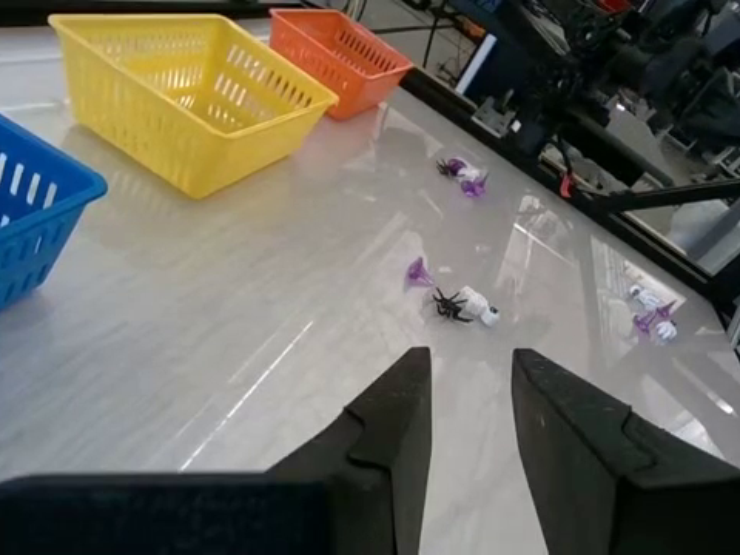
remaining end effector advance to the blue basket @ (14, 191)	103 millimeters
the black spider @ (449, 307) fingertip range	251 millimeters
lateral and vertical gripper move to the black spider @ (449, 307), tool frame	4 millimeters to the right; 84 millimeters down
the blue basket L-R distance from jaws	178 millimeters to the left
